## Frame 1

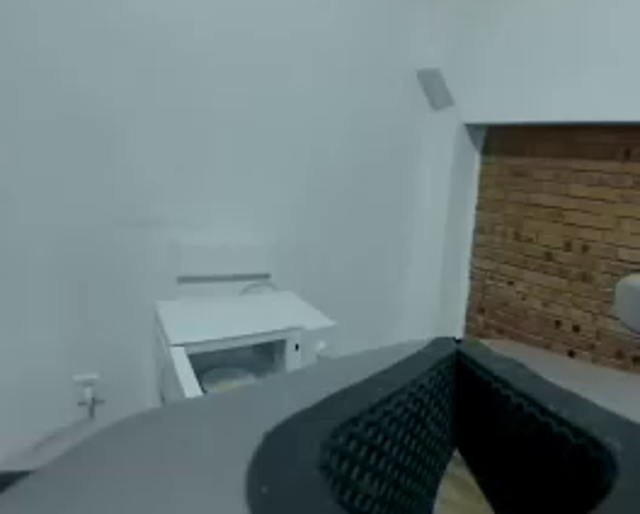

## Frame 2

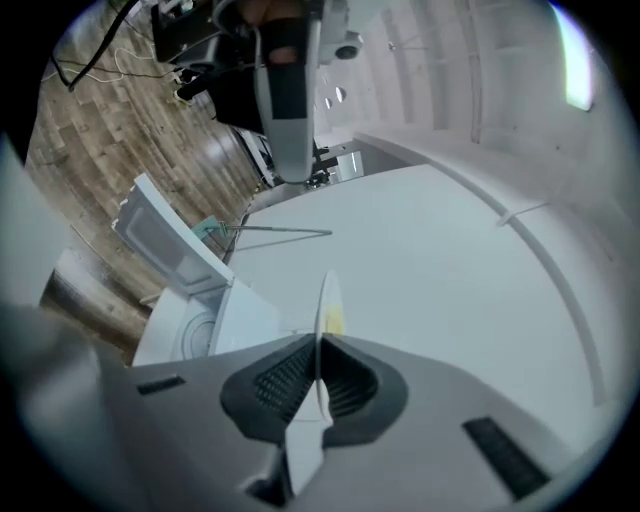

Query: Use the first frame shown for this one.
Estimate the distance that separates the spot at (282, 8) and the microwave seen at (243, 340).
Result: about 1030 millimetres
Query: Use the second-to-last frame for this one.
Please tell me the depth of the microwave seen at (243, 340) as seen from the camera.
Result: about 986 millimetres
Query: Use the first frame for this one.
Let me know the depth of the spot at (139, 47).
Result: about 938 millimetres
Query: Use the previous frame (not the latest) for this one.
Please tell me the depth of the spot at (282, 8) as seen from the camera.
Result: about 1092 millimetres
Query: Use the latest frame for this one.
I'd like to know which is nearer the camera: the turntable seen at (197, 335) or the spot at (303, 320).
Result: the turntable seen at (197, 335)
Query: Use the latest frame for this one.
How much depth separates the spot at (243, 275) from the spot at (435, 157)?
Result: about 225 millimetres
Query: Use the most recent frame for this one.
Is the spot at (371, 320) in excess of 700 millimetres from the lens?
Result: no
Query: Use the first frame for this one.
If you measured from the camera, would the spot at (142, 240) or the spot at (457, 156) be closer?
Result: the spot at (142, 240)
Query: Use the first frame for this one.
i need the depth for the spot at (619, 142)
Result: about 1025 millimetres
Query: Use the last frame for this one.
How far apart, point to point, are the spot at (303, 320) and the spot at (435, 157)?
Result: about 1840 millimetres
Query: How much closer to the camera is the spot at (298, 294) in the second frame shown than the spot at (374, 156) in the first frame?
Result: 759 millimetres
